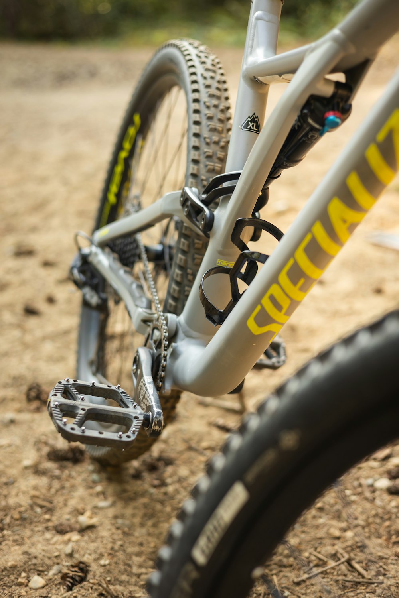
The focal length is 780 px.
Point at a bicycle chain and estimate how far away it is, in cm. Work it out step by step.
Location: (159, 315)
Edge pixels: (139, 233), (160, 390)
Size in pixels = √((160 − 139)² + (390 − 233)²) = 158 px
Actual size ≈ 22.0 cm
Distance from the camera = focal length × actual size ÷ size in pixels = 780 × 22.0 ÷ 158 = 108.6 cm
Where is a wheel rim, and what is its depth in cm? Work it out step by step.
Location: (140, 193)
Edge pixels: (104, 380), (176, 78)
Size in pixels = √((176 − 104)² + (380 − 78)²) = 310 px
Actual size ≈ 58.2 cm
Distance from the camera = focal length × actual size ÷ size in pixels = 780 × 58.2 ÷ 310 = 146.4 cm
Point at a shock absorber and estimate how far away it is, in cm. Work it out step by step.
Location: (309, 131)
Edge pixels: (253, 213), (347, 83)
Size in pixels = √((347 − 253)² + (213 − 83)²) = 160 px
Actual size ≈ 17.5 cm
Distance from the camera = focal length × actual size ÷ size in pixels = 780 × 17.5 ÷ 160 = 85.3 cm
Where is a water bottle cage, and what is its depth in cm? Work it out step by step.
Location: (238, 268)
Edge pixels: (210, 320), (263, 220)
Size in pixels = √((263 − 210)² + (320 − 220)²) = 113 px
Actual size ≈ 14.4 cm
Distance from the camera = focal length × actual size ÷ size in pixels = 780 × 14.4 ÷ 113 = 99.4 cm
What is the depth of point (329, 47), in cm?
80.5
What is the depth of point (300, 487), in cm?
71.6
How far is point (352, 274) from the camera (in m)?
1.923
